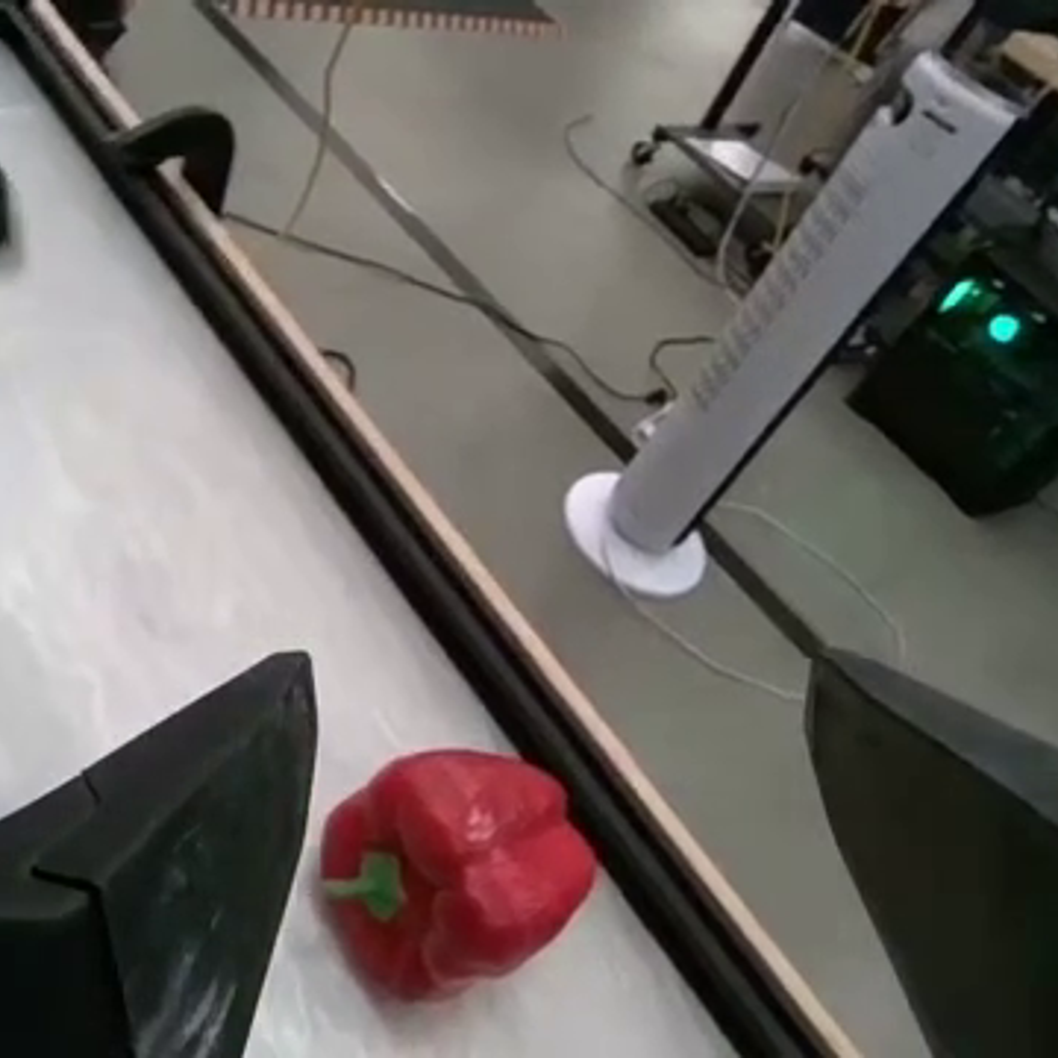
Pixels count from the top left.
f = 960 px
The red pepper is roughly 0.084 metres across.
